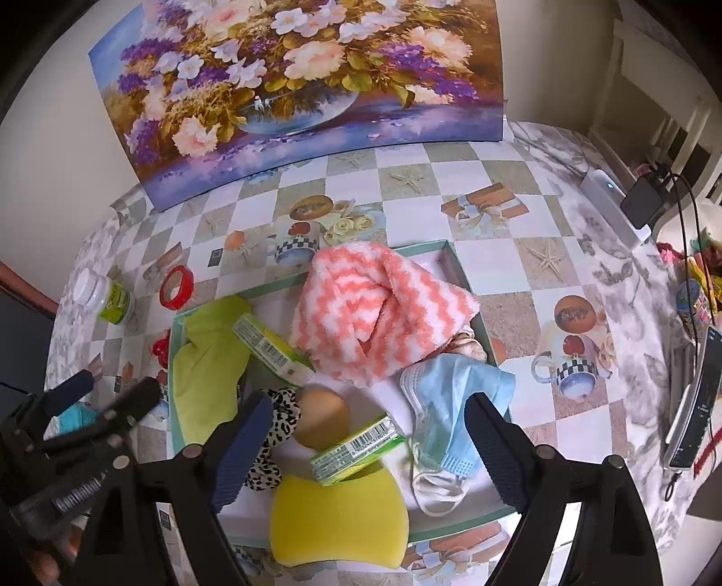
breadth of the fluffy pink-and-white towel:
10.1 centimeters.
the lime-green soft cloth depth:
21.9 centimeters.
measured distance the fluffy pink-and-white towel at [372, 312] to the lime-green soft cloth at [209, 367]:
15.5 centimeters.
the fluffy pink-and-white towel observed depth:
21.4 centimeters.
